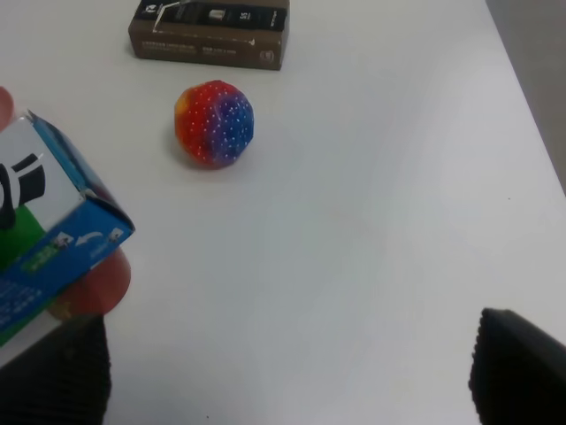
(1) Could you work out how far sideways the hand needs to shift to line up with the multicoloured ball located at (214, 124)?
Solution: About 0.05 metres to the left.
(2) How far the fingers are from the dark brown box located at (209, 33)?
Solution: I'd put it at 0.36 metres.
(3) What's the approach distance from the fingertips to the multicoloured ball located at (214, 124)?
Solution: 0.24 metres ahead.
